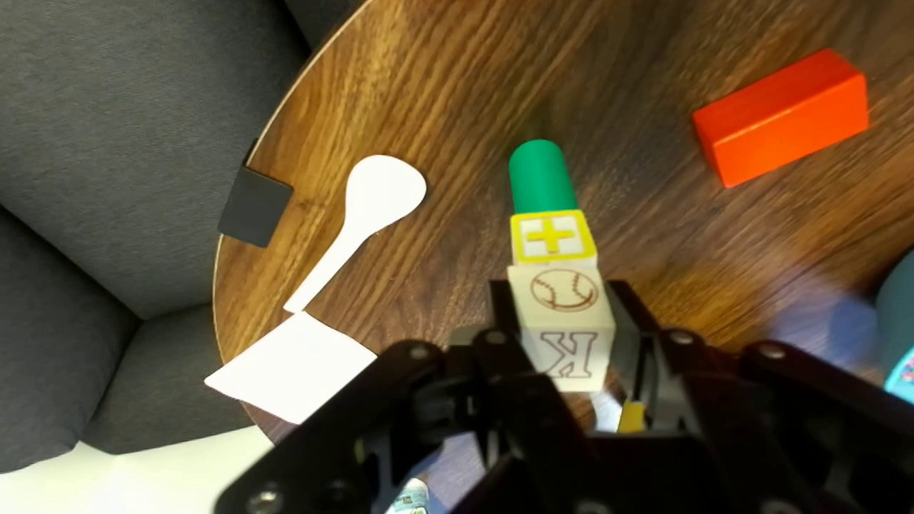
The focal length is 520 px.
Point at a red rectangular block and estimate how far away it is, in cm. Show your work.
Pixel: (782, 121)
Opposite edges: (768, 75), (803, 157)
Size in pixels = √((803 - 768)² + (157 - 75)²) = 89 px
Actual size ≈ 3.9 cm
Distance = focal length · actual size / size in pixels = 520 · 3.9 / 89 = 22.8 cm
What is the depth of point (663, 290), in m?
0.336
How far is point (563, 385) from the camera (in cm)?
16.5
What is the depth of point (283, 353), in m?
0.373
